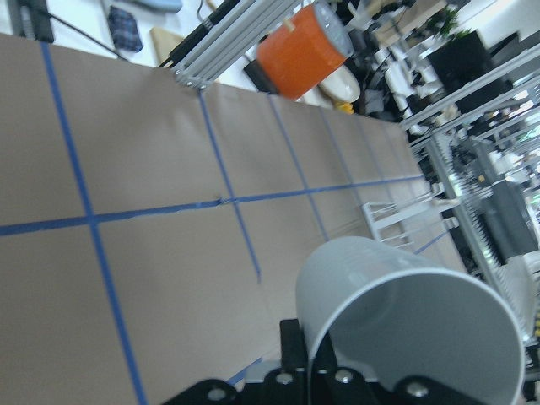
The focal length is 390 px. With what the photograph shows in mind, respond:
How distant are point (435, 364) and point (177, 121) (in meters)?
0.633

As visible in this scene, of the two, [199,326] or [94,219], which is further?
[199,326]

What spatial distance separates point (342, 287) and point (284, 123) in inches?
34.07

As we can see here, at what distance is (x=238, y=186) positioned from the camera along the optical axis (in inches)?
30.54

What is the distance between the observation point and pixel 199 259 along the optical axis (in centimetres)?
64.5

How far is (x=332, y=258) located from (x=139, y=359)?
0.391 meters

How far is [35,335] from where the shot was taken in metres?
0.393

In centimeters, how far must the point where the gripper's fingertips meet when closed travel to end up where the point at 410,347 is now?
6.5

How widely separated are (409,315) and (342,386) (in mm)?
108

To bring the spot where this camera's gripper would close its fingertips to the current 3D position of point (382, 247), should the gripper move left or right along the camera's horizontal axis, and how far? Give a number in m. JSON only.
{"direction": "right", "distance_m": 0.038}

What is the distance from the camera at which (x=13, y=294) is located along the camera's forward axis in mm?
392

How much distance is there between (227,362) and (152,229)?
0.234 m

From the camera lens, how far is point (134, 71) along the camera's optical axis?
26.83 inches

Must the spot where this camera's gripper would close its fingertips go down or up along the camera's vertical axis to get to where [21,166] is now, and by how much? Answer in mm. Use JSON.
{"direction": "up", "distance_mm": 102}

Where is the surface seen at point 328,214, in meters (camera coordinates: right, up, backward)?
(0.139, -0.026, -0.967)

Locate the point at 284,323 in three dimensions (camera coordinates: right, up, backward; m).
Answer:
(0.005, -0.048, -0.156)

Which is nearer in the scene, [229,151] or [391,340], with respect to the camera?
[391,340]

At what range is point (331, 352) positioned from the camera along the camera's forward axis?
13.1 cm

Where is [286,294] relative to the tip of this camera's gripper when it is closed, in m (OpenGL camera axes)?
(0.015, -0.119, -0.600)

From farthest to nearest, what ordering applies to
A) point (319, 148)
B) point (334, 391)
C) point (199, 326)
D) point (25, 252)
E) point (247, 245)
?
point (319, 148)
point (247, 245)
point (199, 326)
point (25, 252)
point (334, 391)

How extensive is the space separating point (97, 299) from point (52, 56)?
36.0 cm

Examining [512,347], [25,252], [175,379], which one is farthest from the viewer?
[175,379]

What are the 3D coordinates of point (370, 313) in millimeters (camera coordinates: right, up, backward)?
(56, -63, -224)

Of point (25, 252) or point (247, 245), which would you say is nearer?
point (25, 252)

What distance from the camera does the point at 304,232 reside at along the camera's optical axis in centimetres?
87.0

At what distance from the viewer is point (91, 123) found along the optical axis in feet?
1.900

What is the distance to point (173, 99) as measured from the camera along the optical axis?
2.388 ft
